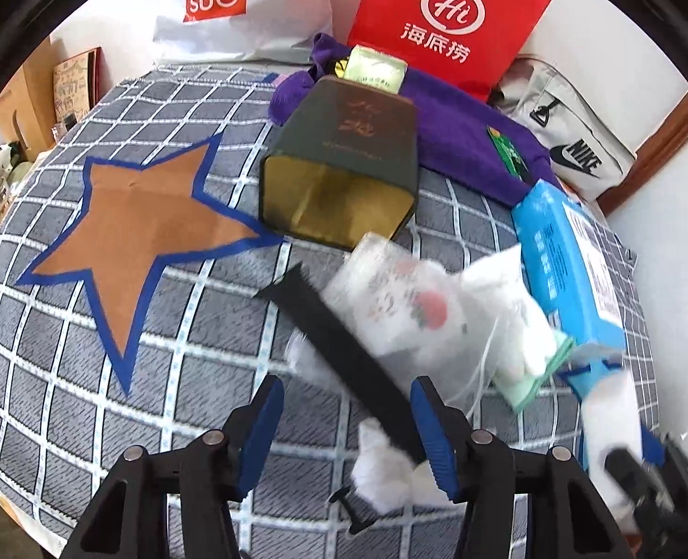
Query: depth of the point at column 278, row 366
In cm, please. A rough figure will do.
Result: Maybe 13 cm.
Query: dist the point at column 479, row 451 to the point at column 450, row 143? In cm, please. A rough figure will do.
Result: Around 24 cm, point to point.
Query: What distance separates the point at column 450, row 143 from the camera? In cm, please. A rough figure will do.
Result: About 22 cm from the camera.
Query: From where this photo was taken, how far away is the point at column 202, row 425? In cm, please. A rough figure will do.
Result: Somewhere near 11 cm.
Query: Please determine whether the point at column 153, row 167 is closer to the camera than the point at column 479, row 451.
Result: No.
Query: How far from the camera would you say the point at column 544, row 364 is? In cm, please. A rough figure will do.
Result: Close to 15 cm.
Query: Give me the range from the camera to the point at column 114, row 308. In cm, please. A rough figure will do.
Result: The camera is 12 cm from the point at column 114, row 308.
